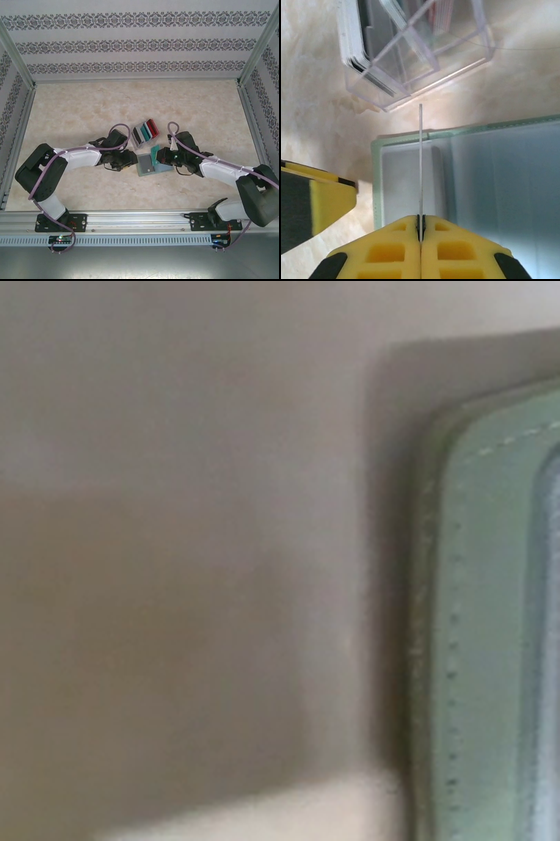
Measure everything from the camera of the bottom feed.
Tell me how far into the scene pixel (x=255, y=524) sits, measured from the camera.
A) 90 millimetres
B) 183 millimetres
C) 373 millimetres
A
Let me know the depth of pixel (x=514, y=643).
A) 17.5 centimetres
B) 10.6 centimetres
B
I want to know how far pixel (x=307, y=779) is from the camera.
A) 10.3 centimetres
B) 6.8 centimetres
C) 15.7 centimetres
A
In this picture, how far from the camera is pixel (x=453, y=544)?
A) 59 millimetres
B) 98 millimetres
B
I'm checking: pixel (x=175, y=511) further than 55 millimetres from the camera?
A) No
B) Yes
B
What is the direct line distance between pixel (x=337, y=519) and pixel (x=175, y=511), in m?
0.016 metres
